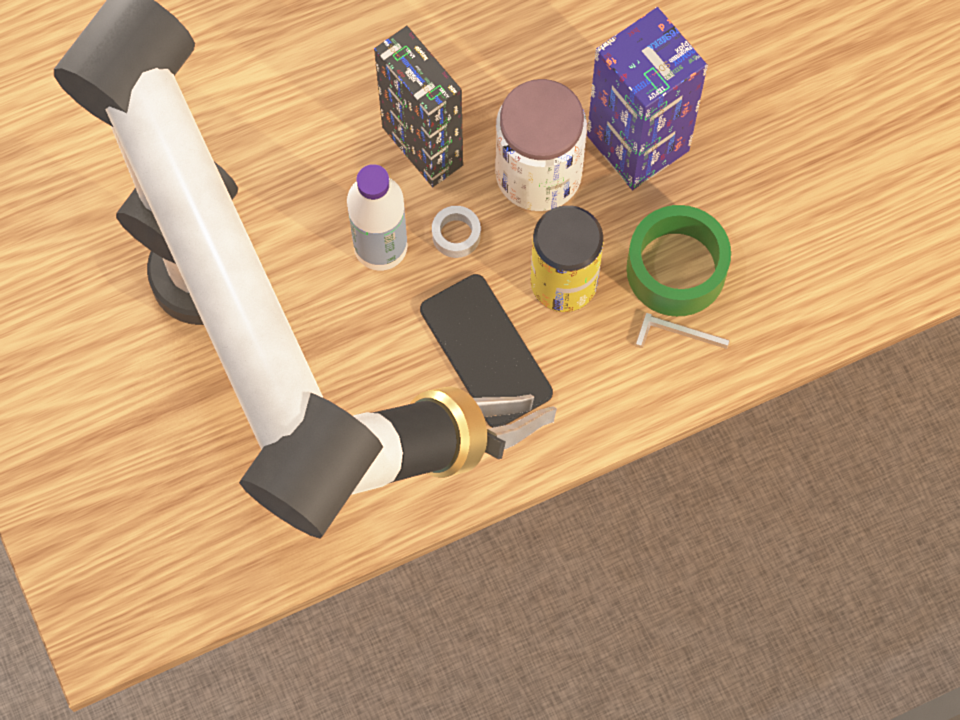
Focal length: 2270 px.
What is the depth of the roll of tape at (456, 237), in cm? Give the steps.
Real size ≈ 5.2 cm
Edge pixels: (456, 206), (456, 257)
Size in the image = 257 - 206 = 51 px
Distance = focal length · real size / size in the image = 2270 · 5.2 / 51 = 231.5 cm
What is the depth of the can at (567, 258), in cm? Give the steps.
Real size ≈ 6.4 cm
Edge pixels: (532, 255), (600, 262)
Size in the image = √((600 - 532)² + (262 - 255)²) = 68 px
Distance = focal length · real size / size in the image = 2270 · 6.4 / 68 = 213.6 cm
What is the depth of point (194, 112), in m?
2.290
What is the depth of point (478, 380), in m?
2.191
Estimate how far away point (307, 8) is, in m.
2.326
